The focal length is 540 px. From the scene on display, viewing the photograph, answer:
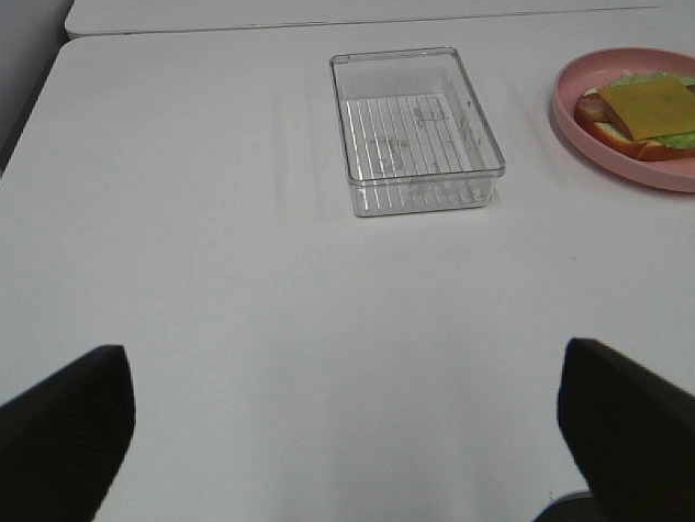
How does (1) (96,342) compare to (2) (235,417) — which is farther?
(1) (96,342)

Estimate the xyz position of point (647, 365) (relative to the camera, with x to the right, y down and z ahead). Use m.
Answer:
(0.211, 0.073, 0.390)

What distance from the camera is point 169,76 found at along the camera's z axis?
0.614 metres

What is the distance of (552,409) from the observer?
370 mm

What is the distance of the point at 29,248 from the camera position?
458mm

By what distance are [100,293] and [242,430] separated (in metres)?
0.166

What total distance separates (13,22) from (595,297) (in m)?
0.683

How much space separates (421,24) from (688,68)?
306mm

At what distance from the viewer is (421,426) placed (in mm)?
363

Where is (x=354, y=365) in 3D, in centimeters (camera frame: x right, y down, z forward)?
(0.5, 7.4, 39.1)

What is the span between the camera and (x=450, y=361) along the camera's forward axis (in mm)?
393

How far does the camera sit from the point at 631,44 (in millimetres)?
649

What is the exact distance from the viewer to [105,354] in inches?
4.35

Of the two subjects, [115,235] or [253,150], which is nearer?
[115,235]

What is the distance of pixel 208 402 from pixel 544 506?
0.222m

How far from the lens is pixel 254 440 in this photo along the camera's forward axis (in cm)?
35.9

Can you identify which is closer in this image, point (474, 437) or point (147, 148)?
point (474, 437)

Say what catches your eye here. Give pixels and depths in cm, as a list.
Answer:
- plate (568, 119): 52.4 cm
